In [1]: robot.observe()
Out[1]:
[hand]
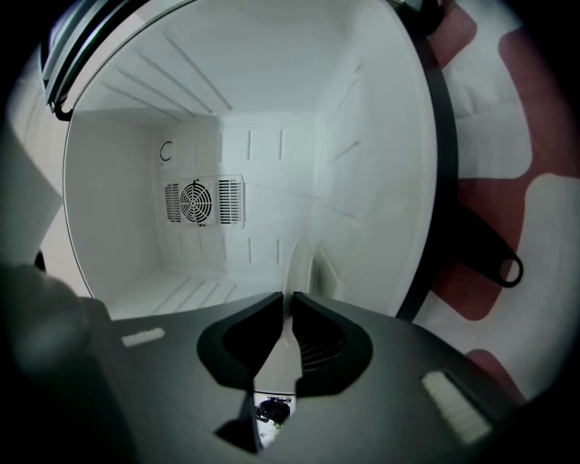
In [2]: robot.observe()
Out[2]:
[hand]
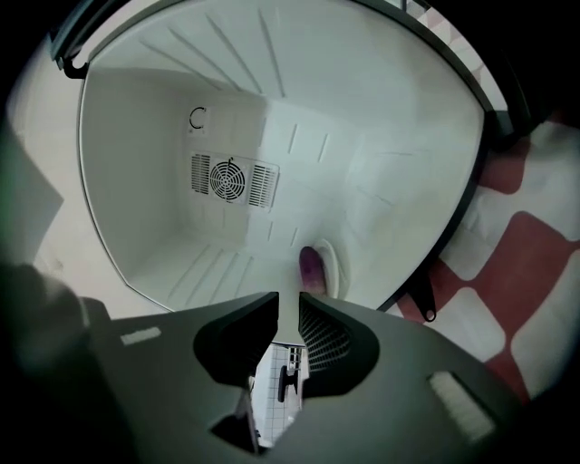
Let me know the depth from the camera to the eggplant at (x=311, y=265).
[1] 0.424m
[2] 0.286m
2
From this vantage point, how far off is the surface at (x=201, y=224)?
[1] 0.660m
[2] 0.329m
2
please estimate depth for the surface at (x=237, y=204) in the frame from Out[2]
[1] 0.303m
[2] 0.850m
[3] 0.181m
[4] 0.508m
1
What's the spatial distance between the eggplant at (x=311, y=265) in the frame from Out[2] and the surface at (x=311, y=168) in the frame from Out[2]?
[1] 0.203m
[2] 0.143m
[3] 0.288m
1
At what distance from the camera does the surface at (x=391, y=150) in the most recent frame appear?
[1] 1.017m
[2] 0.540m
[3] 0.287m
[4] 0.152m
4
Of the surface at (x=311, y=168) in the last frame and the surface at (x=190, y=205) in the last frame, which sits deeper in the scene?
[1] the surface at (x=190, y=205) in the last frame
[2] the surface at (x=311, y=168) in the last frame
1
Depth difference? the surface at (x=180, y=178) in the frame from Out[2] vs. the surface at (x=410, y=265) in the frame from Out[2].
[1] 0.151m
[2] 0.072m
1
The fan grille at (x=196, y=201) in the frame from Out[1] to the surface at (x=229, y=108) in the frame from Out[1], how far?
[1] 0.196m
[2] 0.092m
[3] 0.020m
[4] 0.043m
1
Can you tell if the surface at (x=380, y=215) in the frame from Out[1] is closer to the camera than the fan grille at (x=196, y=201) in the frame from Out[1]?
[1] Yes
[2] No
1
